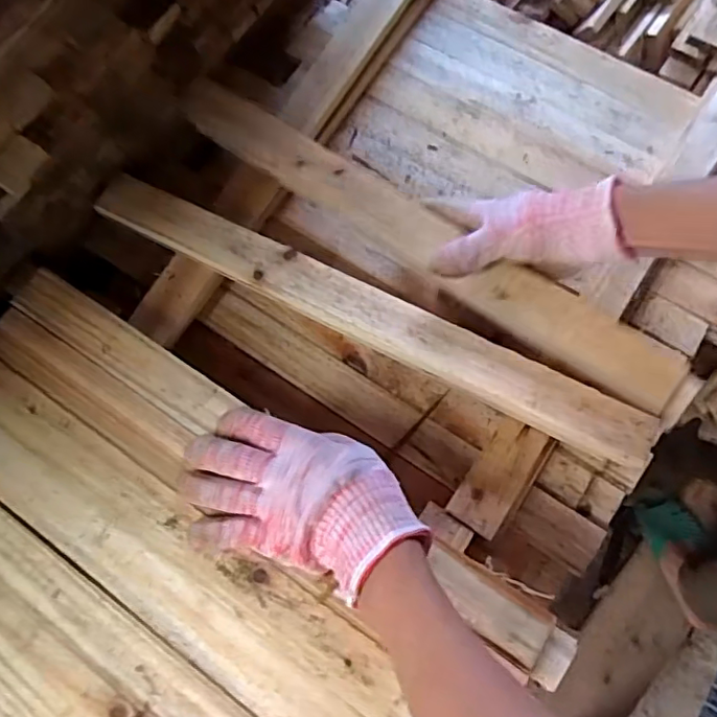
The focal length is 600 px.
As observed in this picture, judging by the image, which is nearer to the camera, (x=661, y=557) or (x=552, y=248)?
(x=552, y=248)

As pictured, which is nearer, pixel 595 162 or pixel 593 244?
pixel 593 244

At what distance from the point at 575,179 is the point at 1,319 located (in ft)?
1.743

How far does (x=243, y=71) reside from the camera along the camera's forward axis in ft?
2.022

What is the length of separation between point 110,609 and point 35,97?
0.384m

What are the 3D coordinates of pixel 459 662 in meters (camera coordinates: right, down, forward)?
(0.053, 0.158, 0.314)

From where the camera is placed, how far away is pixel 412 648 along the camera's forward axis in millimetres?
326

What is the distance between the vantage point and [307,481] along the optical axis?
1.311 feet

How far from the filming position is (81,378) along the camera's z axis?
48.9 cm

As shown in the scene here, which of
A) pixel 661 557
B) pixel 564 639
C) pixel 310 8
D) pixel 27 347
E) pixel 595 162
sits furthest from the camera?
pixel 661 557

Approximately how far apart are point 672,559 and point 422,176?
0.875m

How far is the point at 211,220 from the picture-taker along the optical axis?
1.711ft

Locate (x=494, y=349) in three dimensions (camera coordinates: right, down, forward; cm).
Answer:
(10.7, -0.7, 47.5)

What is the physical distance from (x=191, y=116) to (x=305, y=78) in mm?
122

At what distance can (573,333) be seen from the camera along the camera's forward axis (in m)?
0.479

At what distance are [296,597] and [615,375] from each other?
0.293 m

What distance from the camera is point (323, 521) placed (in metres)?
0.394

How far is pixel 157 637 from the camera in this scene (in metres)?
0.420

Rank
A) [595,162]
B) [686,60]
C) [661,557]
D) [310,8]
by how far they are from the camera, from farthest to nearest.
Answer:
[661,557] > [686,60] > [310,8] > [595,162]

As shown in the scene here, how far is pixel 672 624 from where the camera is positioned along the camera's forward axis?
106.2cm

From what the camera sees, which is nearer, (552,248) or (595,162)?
(552,248)

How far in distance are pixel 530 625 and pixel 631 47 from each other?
711mm

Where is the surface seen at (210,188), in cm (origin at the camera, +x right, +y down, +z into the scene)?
(-15.0, -17.2, 61.0)
